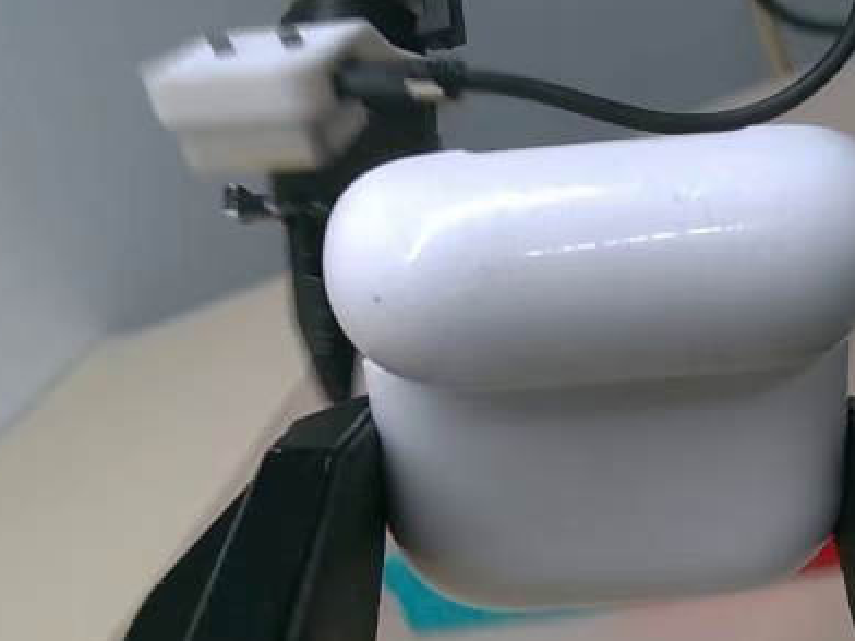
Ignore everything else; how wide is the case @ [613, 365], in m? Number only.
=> 0.048
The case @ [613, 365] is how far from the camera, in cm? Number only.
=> 7.5
